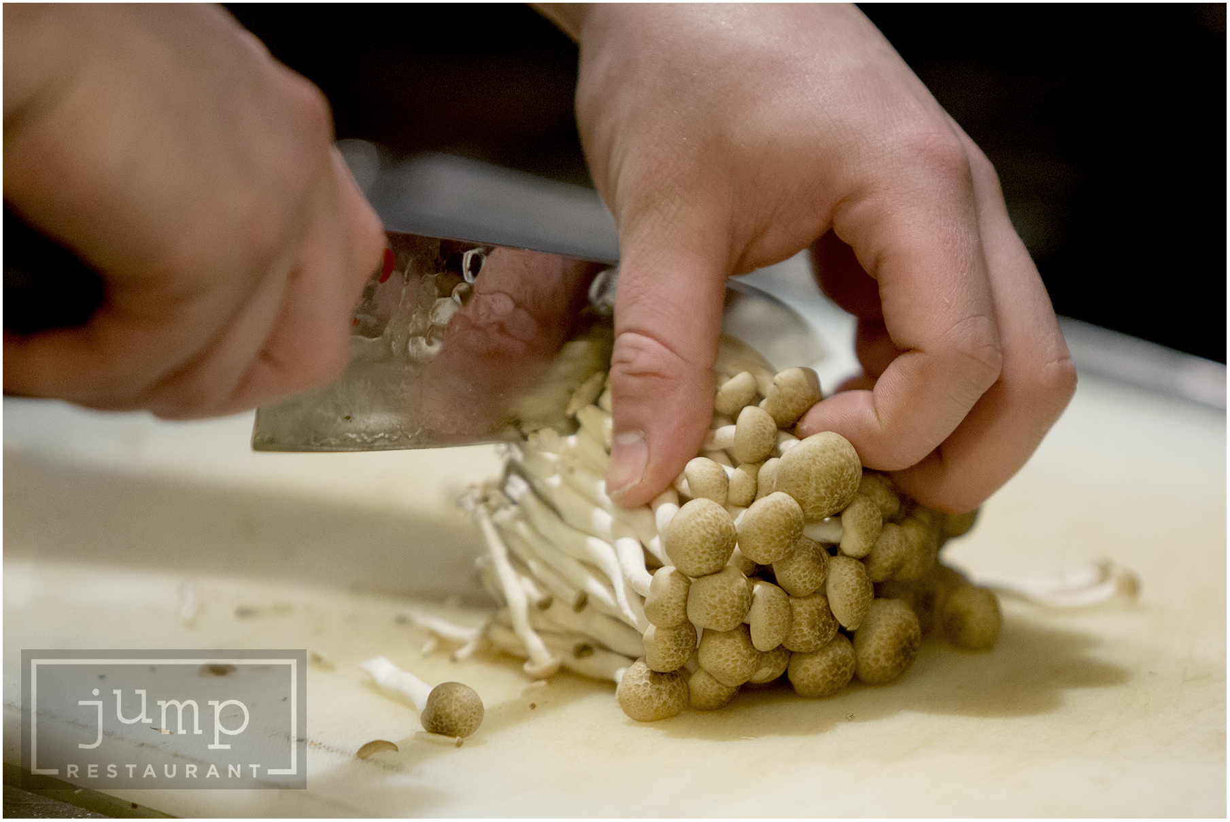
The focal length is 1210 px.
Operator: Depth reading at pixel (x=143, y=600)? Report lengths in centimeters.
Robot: 33.6 cm.
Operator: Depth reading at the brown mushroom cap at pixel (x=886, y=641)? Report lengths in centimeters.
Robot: 27.7 cm.
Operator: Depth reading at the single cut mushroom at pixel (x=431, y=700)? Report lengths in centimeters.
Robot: 27.4 cm.
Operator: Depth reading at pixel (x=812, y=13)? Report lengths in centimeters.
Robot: 30.6 cm.
